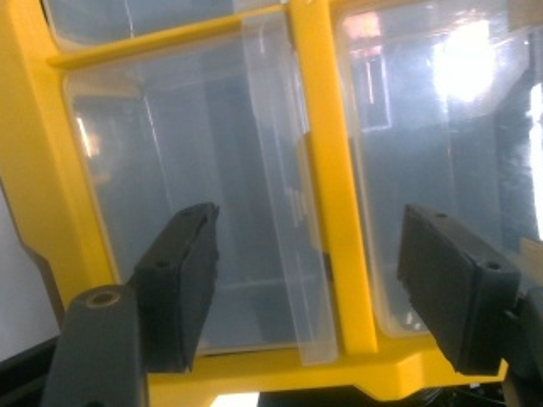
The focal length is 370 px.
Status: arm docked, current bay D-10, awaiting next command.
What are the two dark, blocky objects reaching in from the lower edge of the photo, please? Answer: Gripper fingers.
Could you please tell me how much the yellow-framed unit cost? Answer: Can't tell from the photo.
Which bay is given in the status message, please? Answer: Bay D-10.
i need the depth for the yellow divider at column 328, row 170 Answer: 12.0 centimetres.
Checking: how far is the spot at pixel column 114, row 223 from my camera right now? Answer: 13.9 centimetres.
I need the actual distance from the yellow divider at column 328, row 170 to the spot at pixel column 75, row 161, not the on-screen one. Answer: 8.8 centimetres.
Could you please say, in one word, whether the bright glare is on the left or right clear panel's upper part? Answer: Right
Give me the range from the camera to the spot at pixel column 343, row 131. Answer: 11.7 centimetres.
